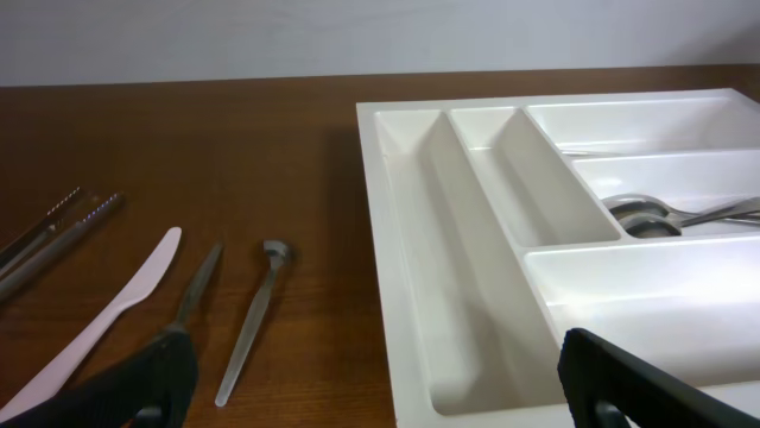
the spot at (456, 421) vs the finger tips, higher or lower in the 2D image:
Lower
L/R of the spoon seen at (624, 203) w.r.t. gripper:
Right
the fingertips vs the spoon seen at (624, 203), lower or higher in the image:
Lower
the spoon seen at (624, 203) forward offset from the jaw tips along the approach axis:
9.8 in
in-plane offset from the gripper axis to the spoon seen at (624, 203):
Right 8.7 in / down 2.9 in
